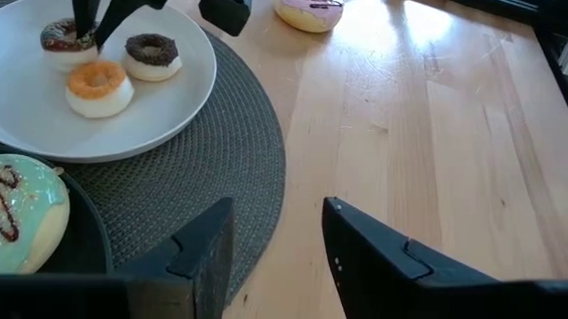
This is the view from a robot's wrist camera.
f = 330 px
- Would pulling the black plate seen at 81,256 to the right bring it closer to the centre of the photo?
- Yes
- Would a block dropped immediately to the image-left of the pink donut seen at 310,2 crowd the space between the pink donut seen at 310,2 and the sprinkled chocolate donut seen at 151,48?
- Yes
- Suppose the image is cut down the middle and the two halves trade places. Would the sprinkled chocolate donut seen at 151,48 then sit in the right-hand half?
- Yes
